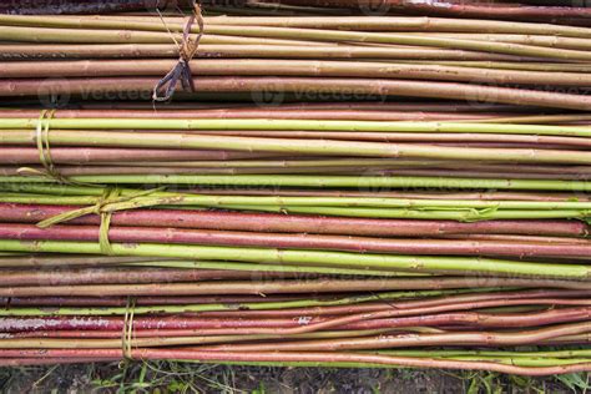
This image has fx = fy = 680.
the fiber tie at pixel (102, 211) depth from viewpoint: 84.9 cm.
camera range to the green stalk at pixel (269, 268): 87.0 cm.
